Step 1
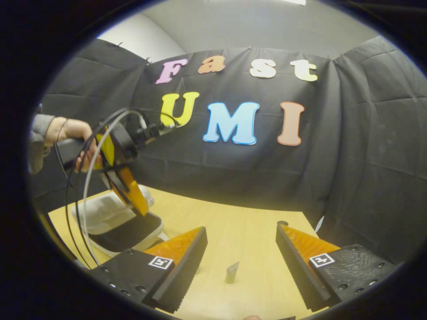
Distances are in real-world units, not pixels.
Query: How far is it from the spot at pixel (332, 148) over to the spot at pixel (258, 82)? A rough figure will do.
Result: roughly 28 inches
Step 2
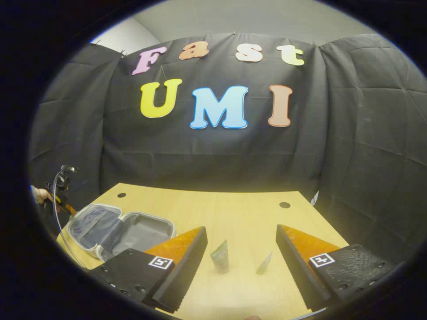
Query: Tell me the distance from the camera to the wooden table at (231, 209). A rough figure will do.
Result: roughly 23 inches
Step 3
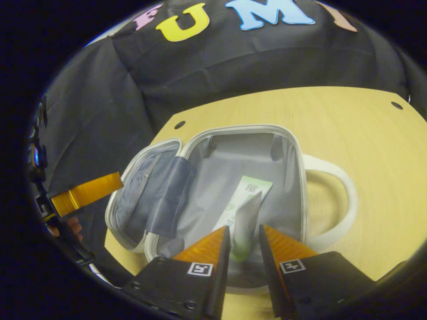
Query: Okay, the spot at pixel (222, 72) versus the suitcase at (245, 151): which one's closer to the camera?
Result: the suitcase at (245, 151)
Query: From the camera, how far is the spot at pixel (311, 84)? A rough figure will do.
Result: roughly 19 inches
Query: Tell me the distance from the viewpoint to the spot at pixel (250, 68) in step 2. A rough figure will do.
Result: roughly 29 inches
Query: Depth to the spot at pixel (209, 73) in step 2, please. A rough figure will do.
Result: roughly 31 inches
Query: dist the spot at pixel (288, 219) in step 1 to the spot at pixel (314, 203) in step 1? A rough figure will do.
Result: roughly 12 inches
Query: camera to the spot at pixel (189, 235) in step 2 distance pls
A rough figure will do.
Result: roughly 5 inches
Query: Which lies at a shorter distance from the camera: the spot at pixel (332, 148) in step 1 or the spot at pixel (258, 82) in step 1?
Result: the spot at pixel (332, 148) in step 1
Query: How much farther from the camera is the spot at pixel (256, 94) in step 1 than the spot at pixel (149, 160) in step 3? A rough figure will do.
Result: 17 inches
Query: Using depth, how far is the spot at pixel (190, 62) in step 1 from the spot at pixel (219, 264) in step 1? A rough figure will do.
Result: roughly 60 inches
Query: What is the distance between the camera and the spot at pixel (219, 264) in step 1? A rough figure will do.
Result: roughly 12 inches
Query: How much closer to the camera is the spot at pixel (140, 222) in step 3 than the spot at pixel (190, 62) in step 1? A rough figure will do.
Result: 28 inches
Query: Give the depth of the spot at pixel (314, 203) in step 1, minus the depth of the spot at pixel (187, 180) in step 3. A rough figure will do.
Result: 18 inches
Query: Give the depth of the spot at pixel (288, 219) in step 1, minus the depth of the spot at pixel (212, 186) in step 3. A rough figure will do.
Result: 12 inches
